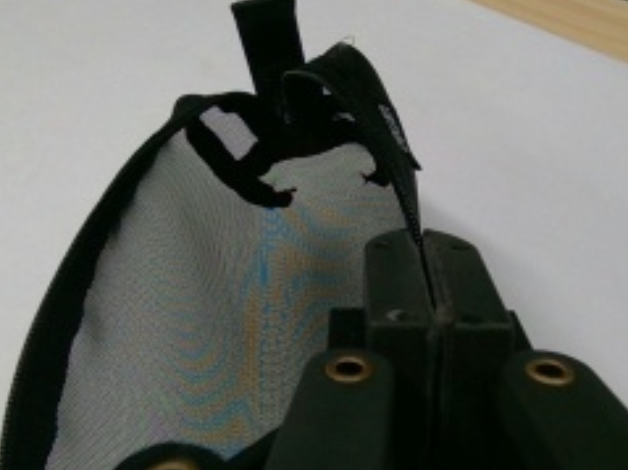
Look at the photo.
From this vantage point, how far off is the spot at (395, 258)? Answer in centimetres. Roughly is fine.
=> 10 centimetres.
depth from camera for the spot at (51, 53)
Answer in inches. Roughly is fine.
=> 14 inches.
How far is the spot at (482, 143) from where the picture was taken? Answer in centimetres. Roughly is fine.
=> 27 centimetres.
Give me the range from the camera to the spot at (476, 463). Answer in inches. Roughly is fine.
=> 3 inches.
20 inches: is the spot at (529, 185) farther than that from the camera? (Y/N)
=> N.
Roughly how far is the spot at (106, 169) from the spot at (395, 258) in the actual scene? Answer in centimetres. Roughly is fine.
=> 23 centimetres.
